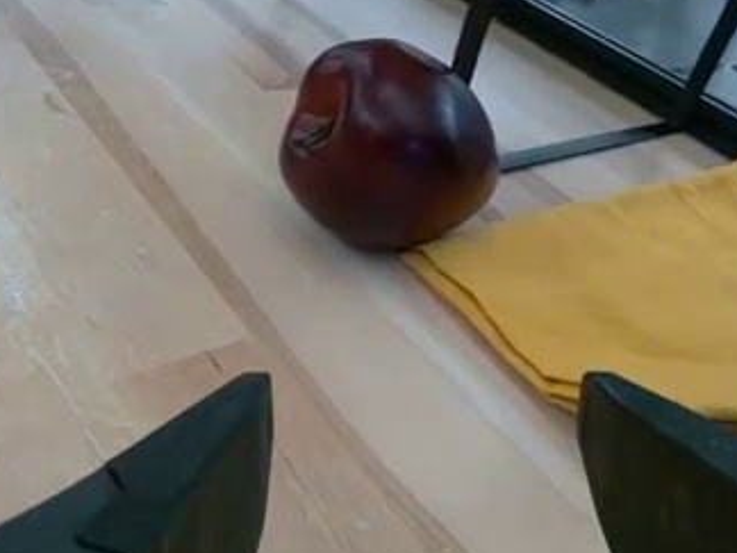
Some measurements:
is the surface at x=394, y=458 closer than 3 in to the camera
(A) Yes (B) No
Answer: (B)
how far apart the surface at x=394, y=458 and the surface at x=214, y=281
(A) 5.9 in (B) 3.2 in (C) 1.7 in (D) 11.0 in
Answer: (B)
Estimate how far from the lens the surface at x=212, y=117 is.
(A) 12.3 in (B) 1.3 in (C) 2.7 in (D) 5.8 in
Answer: (A)
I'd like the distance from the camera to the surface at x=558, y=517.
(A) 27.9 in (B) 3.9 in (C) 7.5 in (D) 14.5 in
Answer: (C)
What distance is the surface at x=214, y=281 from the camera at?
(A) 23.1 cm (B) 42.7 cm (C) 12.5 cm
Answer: (A)
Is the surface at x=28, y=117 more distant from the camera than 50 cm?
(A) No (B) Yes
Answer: (A)
